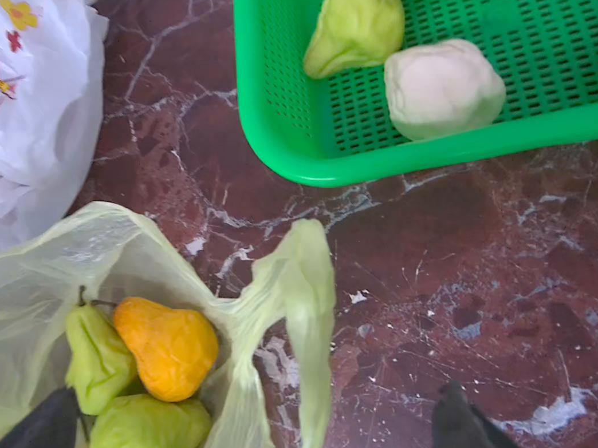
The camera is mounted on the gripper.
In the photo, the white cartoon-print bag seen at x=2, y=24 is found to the left of the gripper.
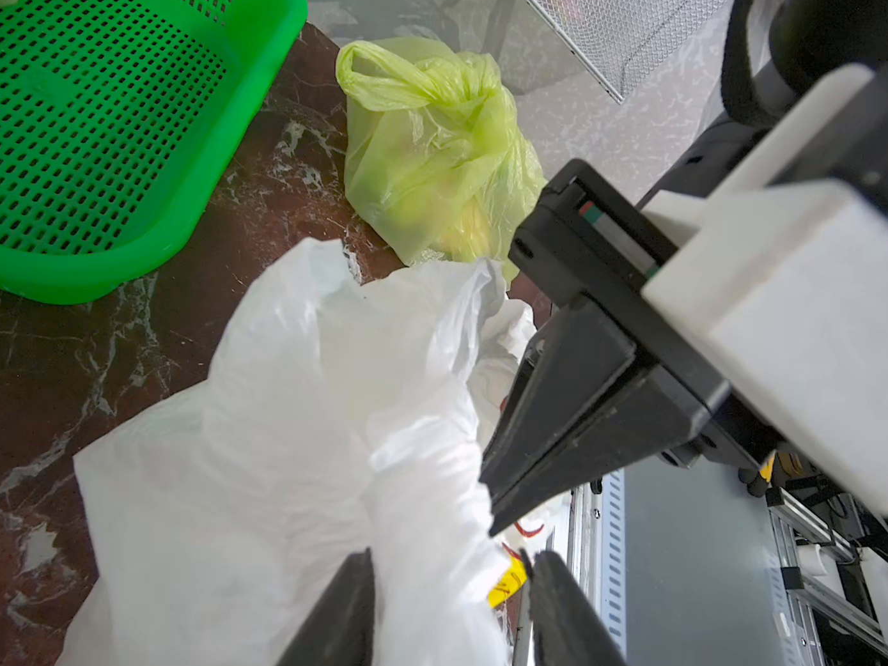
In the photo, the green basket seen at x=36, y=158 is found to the left of the gripper.
